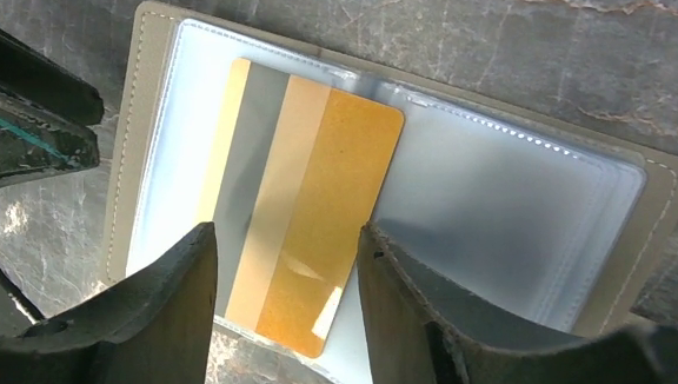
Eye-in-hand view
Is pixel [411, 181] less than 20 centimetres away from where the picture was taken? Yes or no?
yes

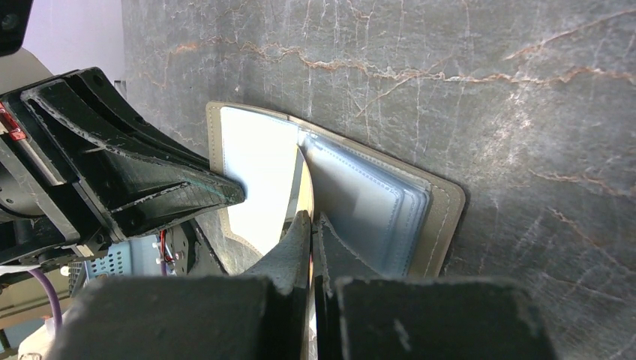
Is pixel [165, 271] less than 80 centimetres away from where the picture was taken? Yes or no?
yes

